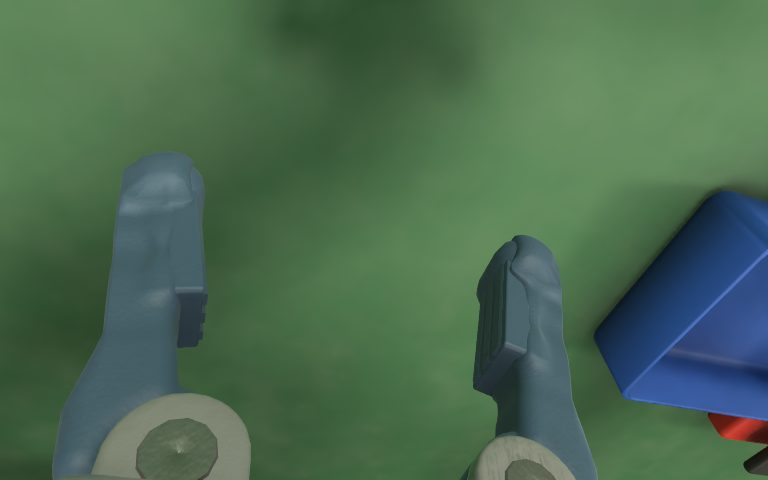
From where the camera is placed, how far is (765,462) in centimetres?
36.6

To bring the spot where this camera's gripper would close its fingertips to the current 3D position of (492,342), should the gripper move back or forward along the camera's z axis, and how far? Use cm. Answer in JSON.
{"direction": "back", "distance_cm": 2.0}

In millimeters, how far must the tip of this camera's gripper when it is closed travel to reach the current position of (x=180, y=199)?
43

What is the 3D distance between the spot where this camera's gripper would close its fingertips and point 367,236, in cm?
14.8

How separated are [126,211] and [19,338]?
0.29m

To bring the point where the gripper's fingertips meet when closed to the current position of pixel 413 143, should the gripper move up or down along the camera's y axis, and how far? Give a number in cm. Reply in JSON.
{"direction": "up", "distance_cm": 4.5}

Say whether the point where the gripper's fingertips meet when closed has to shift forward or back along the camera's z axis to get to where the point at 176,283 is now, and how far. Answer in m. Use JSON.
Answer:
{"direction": "back", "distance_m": 0.042}

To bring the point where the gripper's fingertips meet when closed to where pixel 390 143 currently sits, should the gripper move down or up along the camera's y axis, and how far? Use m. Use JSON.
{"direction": "up", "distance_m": 0.045}

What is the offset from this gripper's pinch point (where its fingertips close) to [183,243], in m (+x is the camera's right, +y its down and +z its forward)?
(-0.030, 0.003, -0.034)

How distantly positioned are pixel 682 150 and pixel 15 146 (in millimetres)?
330

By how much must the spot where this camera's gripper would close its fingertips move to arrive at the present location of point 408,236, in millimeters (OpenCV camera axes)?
(22, 1, 150)

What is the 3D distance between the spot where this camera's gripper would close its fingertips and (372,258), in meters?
0.16

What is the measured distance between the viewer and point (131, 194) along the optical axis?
9.4 centimetres

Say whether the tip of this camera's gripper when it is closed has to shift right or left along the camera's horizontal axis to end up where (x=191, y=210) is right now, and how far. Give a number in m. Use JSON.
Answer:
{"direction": "left", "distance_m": 0.031}

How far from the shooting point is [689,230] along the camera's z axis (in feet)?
0.89

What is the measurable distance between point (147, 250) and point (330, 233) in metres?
0.18

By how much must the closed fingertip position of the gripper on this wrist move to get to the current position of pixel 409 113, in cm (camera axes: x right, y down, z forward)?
(2.0, -5.8, 10.4)

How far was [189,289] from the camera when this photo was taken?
8.1cm

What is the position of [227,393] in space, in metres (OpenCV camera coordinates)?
(-0.116, 0.114, 0.354)

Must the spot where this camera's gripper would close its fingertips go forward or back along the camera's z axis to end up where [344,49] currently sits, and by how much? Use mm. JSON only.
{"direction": "forward", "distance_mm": 85}
